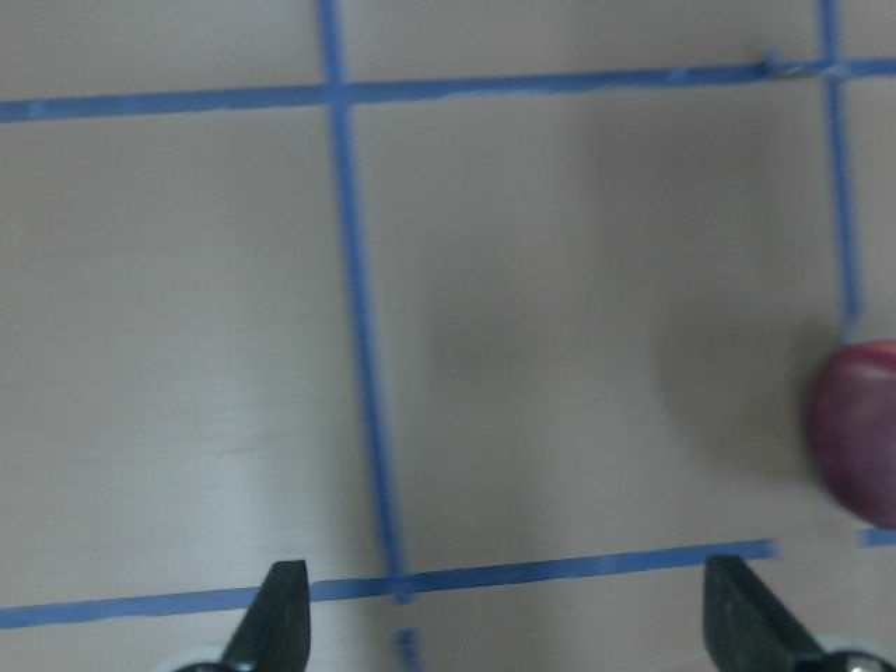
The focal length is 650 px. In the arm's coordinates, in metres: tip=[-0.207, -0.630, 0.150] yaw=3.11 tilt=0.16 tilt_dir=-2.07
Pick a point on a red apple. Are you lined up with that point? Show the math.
Red apple: at (850, 420)
Going straight down, the gripper lands at: (457, 463)
Error right in the image: about 0.187 m
Error up in the image: about 0.019 m
Image right, in the arm's axes = (cos(yaw), sin(yaw)) = (cos(3.11), sin(3.11)) = (-1.000, 0.032)
Image up, in the arm's axes = (-sin(yaw), cos(yaw)) = (-0.032, -1.000)
Move = error right * image right + error up * image up = 0.187 * (-1.000, 0.032) + 0.019 * (-0.032, -1.000) = (-0.188, -0.013) m
Target = tip + move = (-0.207, -0.630) + (-0.188, -0.013) = (-0.395, -0.643) m
Length of the move = sqrt((-0.188)^2 + (-0.013)^2) = 0.188 m
Lined up (within 0.02 m)? 0.188 >= 0.02, so no
